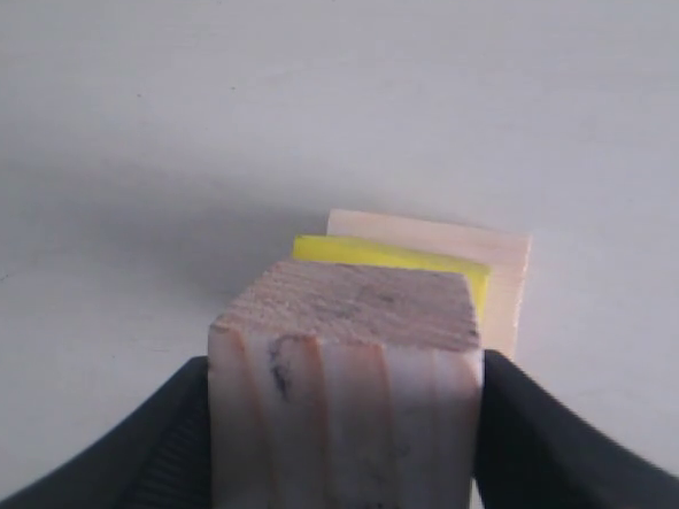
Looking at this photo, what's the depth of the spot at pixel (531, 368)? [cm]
About 29.5 centimeters.

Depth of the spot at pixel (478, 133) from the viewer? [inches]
About 11.7 inches.

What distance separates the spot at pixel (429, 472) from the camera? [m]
About 0.105 meters.

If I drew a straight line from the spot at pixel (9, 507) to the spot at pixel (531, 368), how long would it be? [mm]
About 267 millimeters.

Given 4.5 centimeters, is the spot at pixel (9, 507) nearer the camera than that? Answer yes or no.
No.

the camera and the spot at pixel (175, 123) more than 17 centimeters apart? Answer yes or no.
Yes.

